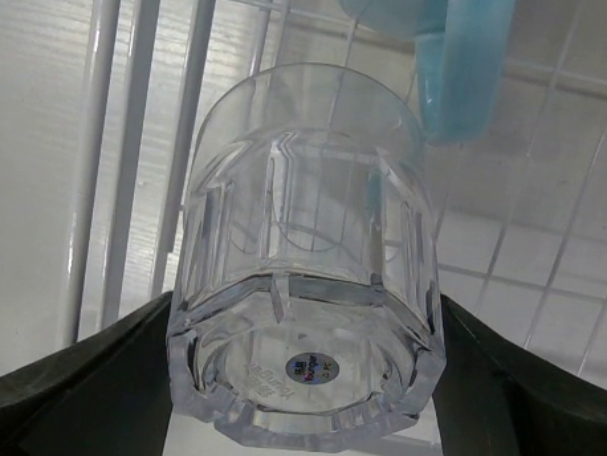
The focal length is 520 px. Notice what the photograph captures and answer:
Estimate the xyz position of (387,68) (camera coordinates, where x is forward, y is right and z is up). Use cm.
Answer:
(23.8, 3.8, 7.3)

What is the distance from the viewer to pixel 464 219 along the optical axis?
0.253 metres

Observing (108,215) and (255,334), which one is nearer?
(255,334)

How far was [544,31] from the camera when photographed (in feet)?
0.748

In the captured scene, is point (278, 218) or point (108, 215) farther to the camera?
point (108, 215)

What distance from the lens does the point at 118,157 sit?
0.258 metres

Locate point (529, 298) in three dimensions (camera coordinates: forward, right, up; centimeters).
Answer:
(26.1, 11.6, -3.6)

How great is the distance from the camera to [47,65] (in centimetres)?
24.9

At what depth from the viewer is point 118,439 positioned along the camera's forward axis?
0.103m

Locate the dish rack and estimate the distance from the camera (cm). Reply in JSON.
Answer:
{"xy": [135, 123], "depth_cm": 25.3}

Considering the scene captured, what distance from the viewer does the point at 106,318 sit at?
28.1 cm

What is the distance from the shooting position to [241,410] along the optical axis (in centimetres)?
11.2

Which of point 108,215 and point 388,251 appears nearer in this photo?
point 388,251

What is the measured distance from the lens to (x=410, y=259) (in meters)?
0.117

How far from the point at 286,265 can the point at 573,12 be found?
7.90 inches

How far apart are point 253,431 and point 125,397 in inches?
1.10

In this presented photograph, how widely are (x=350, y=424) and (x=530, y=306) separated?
18.3cm

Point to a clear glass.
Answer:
[302,257]

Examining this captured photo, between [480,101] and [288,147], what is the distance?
0.172ft
